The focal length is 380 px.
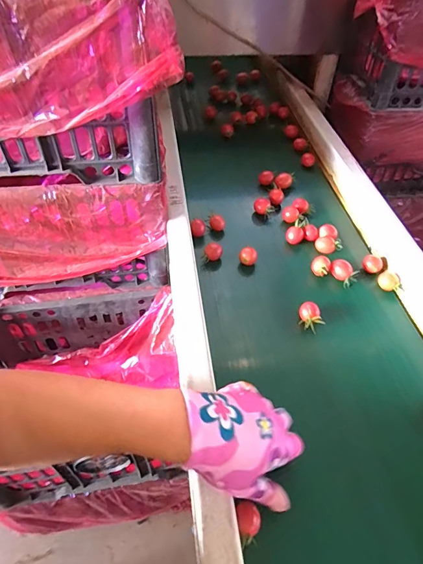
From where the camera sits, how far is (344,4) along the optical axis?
863 mm

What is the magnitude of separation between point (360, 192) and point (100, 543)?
0.871 m

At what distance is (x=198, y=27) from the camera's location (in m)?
0.855

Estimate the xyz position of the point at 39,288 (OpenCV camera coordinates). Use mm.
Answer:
(-299, 12, 659)

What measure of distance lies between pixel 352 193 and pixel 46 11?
1.761 ft

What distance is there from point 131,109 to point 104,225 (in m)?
0.188

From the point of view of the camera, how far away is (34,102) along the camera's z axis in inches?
16.63

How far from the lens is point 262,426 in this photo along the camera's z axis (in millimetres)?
333

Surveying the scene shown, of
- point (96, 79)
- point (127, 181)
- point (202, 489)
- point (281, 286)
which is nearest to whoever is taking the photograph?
point (202, 489)

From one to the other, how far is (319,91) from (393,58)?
11.69 inches

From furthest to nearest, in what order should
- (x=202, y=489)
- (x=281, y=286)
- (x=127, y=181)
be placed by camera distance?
(x=281, y=286), (x=127, y=181), (x=202, y=489)

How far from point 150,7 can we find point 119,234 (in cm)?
30.9

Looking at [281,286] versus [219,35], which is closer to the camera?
[281,286]

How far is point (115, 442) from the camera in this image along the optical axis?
0.981 feet

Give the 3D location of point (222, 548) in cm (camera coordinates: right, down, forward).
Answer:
(0.9, 22.0, 31.4)

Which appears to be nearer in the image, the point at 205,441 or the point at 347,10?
the point at 205,441

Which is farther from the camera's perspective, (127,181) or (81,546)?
(81,546)

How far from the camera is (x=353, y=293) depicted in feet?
1.920

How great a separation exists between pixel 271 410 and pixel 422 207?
0.825 m

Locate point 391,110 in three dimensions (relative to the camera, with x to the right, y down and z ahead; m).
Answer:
(0.367, -0.349, 0.774)

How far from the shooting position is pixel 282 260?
24.83 inches

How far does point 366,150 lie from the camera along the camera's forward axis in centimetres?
84.2

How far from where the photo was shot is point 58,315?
26.37 inches
